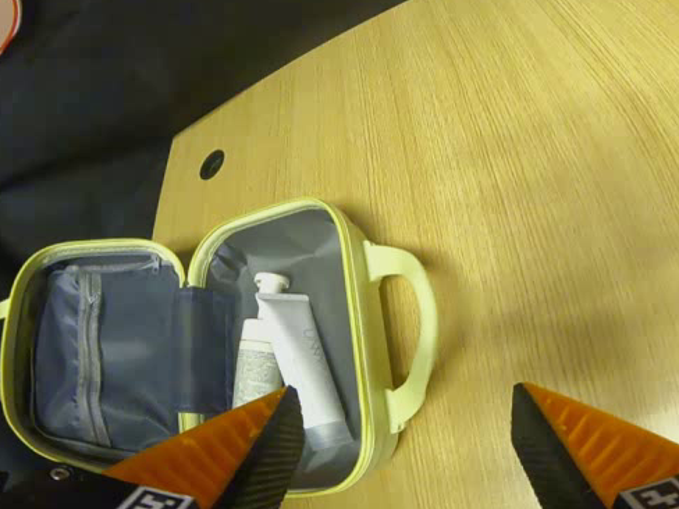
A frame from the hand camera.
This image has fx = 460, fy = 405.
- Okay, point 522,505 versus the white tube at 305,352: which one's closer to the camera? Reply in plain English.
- The closer one is point 522,505.
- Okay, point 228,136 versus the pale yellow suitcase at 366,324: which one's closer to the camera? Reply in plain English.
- The closer one is the pale yellow suitcase at 366,324.
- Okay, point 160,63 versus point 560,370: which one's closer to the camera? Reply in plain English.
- The closer one is point 560,370.
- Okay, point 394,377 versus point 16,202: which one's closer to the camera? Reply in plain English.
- The closer one is point 394,377.
